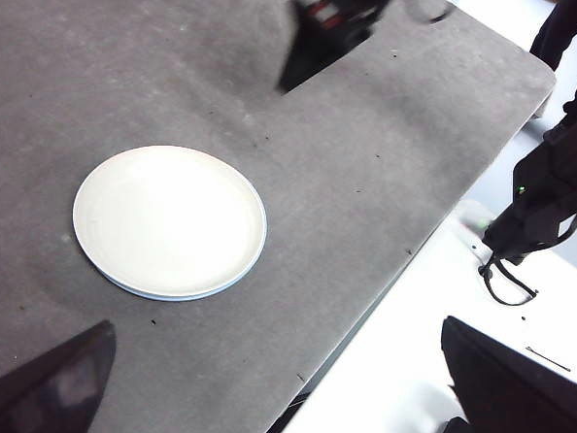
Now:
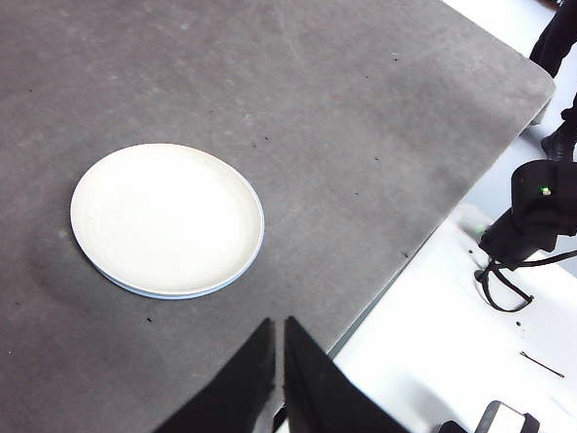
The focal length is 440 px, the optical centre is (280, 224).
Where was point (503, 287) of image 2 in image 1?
[507, 282]
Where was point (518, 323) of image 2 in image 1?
[523, 318]
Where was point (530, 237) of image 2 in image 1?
[531, 228]
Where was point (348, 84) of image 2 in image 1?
[347, 82]
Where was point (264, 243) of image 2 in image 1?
[267, 242]
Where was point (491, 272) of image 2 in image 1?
[493, 265]
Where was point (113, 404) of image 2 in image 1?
[119, 406]
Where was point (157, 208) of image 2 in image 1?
[159, 210]
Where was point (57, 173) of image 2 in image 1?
[59, 177]
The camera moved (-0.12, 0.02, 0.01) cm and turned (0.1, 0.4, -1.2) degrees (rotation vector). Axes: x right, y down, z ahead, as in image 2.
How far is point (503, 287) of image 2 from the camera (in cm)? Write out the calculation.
Same point in image 1: (507, 282)
Lens distortion: small
Corrected for the turn = (507, 282) rotated by (-0.1, -0.4, 1.2) degrees = (502, 287)
Shift in x = 502 - 503 = -1 px, too small to triangulate
Depth by eye ~ 57.3 cm
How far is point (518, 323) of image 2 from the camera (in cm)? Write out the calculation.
Same point in image 1: (523, 318)
Lens distortion: small
Corrected for the turn = (523, 318) rotated by (-0.1, -0.4, 1.2) degrees = (517, 323)
Shift in x = 517 - 518 = -1 px, too small to triangulate
Depth by eye ~ 54.8 cm
